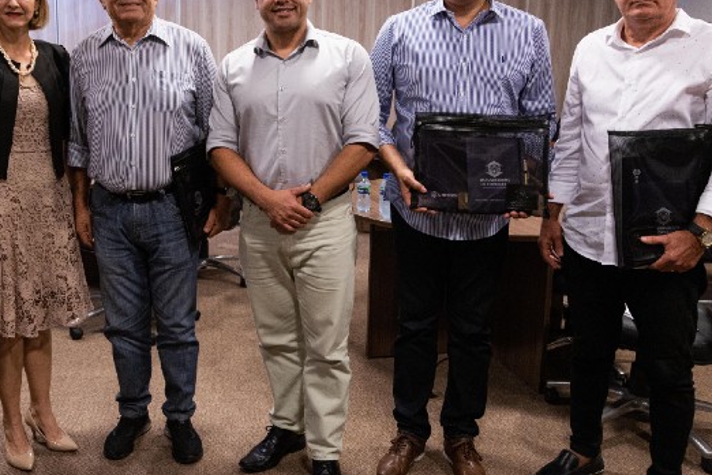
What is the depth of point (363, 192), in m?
3.556
